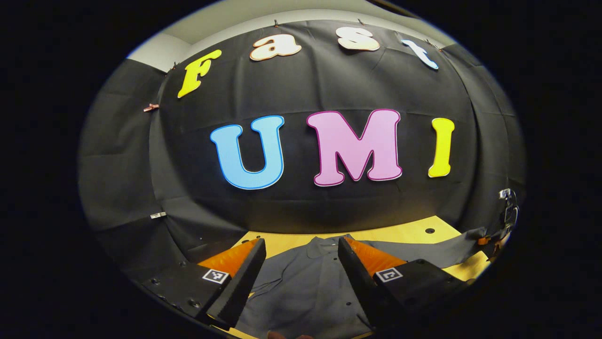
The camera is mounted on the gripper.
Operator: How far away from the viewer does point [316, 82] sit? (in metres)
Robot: 0.490
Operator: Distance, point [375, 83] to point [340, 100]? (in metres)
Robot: 0.182
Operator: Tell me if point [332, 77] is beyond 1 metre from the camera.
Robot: No.
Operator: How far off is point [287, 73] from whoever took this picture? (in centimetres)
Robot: 49.6
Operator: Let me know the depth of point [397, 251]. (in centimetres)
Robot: 43.1
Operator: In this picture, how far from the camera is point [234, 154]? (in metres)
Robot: 0.587
